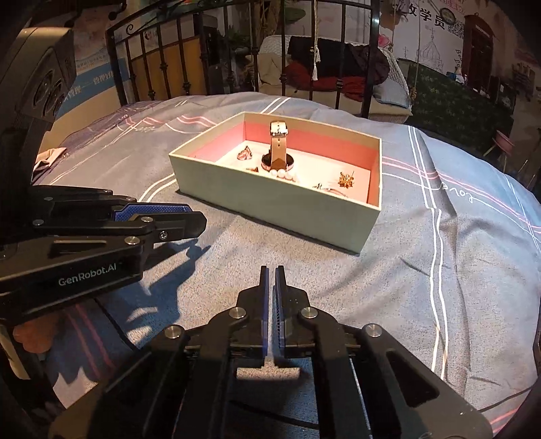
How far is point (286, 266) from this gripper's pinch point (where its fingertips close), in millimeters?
24

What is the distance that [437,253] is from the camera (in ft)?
0.494

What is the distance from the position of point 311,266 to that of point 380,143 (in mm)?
164

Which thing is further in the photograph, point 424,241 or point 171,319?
point 424,241

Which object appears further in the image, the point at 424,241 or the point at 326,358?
the point at 424,241

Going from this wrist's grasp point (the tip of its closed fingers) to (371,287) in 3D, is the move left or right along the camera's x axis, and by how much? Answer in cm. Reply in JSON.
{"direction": "right", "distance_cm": 7.1}

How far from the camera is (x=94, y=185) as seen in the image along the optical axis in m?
0.235

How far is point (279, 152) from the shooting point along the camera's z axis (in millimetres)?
222

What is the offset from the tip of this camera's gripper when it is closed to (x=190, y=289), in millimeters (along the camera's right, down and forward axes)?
(-58, 14, 6)

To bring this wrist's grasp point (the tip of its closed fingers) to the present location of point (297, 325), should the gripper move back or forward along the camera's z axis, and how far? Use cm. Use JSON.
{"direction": "back", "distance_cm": 5.6}

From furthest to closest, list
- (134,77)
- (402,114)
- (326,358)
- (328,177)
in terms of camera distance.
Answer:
1. (402,114)
2. (134,77)
3. (328,177)
4. (326,358)

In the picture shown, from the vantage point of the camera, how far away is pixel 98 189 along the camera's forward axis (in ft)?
0.370

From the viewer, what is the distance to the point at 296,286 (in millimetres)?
138

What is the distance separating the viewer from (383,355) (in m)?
0.050

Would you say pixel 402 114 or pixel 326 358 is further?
pixel 402 114

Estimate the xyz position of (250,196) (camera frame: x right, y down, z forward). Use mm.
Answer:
(-16, -18, 171)

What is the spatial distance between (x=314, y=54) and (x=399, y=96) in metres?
0.844

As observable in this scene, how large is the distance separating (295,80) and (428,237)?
1.338 m

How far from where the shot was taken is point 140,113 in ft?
1.521

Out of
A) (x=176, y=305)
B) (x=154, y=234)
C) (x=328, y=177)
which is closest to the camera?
(x=154, y=234)

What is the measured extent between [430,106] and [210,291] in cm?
252.8

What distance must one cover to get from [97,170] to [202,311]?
0.334 m

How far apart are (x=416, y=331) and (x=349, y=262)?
3.06 inches

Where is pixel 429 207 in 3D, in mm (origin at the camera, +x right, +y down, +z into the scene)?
(194, -13, 198)

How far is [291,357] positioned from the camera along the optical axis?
2.51 inches

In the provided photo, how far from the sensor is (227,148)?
274mm

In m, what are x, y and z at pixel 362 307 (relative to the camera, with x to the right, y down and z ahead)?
(0.062, 0.059, 0.120)
